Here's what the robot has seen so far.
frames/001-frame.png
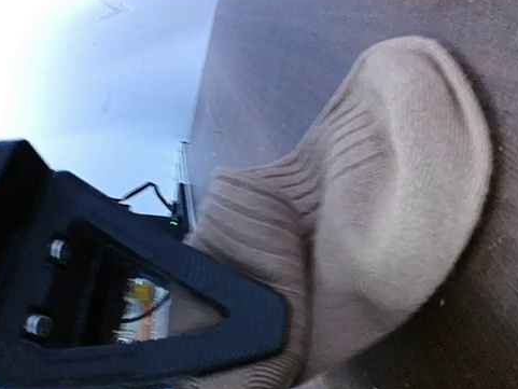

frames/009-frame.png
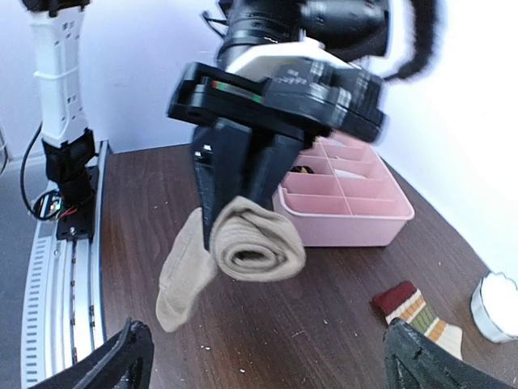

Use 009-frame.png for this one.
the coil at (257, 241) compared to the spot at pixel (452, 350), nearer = the coil at (257, 241)
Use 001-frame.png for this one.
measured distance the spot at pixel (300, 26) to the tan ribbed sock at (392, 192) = 131 mm
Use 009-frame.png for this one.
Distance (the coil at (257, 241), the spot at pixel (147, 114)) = 597 mm
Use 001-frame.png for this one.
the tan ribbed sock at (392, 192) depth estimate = 84 mm
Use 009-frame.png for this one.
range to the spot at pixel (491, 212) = 462 mm
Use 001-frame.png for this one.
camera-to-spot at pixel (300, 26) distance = 180 mm
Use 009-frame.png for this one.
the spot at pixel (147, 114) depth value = 612 mm
